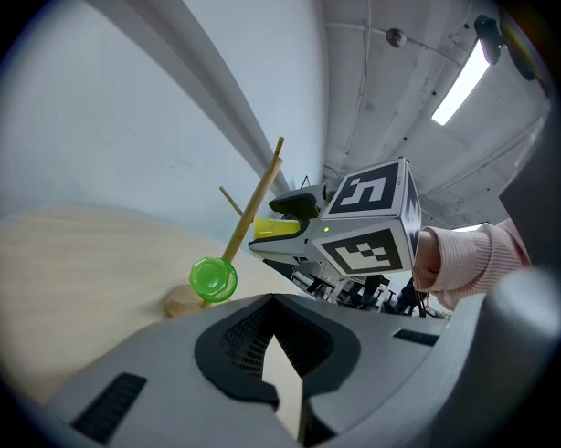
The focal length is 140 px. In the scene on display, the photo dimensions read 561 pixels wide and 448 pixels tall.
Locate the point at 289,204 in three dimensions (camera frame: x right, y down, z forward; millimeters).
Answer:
(14, -32, 226)

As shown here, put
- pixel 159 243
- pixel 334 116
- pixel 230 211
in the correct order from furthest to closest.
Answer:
pixel 334 116
pixel 230 211
pixel 159 243

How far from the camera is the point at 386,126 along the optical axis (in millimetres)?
1767

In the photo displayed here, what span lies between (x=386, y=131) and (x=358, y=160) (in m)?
1.091

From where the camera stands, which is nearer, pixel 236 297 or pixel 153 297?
pixel 153 297

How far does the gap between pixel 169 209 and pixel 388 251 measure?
2.816ft

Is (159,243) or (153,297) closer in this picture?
(153,297)

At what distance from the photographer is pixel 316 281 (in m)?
1.189

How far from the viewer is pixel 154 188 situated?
494 mm

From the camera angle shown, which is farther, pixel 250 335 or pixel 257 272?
pixel 257 272

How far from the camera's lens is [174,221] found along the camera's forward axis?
664 millimetres

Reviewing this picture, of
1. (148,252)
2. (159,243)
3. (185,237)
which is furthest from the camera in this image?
(185,237)

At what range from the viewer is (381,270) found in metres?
0.098

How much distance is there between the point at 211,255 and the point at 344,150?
323.1 centimetres

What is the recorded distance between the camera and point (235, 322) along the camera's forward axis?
0.064 meters

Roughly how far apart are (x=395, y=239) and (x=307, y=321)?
0.072 m

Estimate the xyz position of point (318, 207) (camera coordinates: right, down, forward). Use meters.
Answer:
(0.049, -0.021, 0.174)

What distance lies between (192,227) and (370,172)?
97.1cm

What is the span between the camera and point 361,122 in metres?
1.985

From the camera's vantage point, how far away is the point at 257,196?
231 mm

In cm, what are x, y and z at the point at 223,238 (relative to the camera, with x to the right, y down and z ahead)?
(-51.6, 13.4, 118.6)

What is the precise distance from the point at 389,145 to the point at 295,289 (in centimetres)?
316.1

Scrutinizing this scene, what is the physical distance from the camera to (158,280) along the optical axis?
22.7cm
